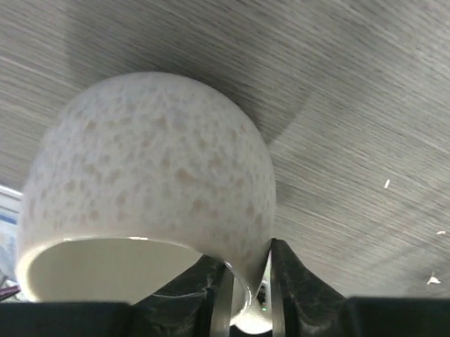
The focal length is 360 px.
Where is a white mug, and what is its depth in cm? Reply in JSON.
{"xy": [150, 178], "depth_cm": 11.5}
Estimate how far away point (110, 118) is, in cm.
12.3
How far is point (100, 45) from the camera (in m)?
0.15
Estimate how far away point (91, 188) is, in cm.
11.3
